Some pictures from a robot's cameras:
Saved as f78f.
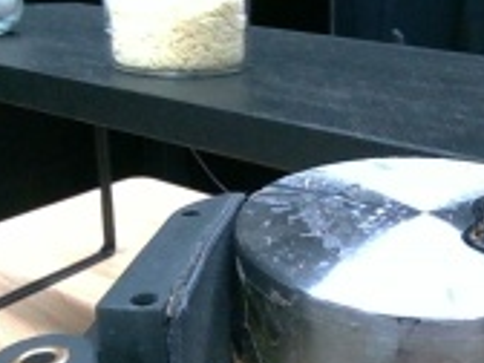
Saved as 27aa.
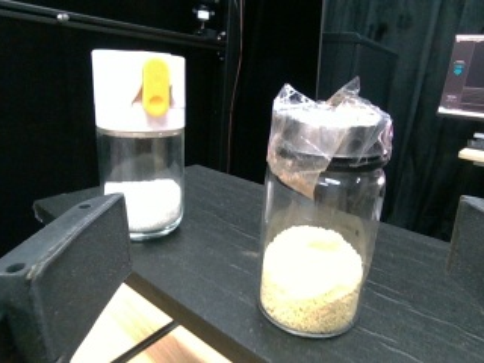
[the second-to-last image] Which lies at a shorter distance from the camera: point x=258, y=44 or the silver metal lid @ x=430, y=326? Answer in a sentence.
From the camera's viewpoint, the closer of point x=258, y=44 and the silver metal lid @ x=430, y=326 is the silver metal lid @ x=430, y=326.

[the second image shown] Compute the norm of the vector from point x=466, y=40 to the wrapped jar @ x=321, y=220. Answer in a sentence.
The Euclidean distance from point x=466, y=40 to the wrapped jar @ x=321, y=220 measures 170.1 centimeters.

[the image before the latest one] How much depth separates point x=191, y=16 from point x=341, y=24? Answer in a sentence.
From the camera, point x=341, y=24 is more distant than point x=191, y=16 by 134.9 centimeters.

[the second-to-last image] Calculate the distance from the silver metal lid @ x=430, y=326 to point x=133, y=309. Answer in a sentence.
The segment joining the silver metal lid @ x=430, y=326 and point x=133, y=309 has a length of 3.0 centimeters.

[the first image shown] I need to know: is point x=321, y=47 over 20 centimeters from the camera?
yes

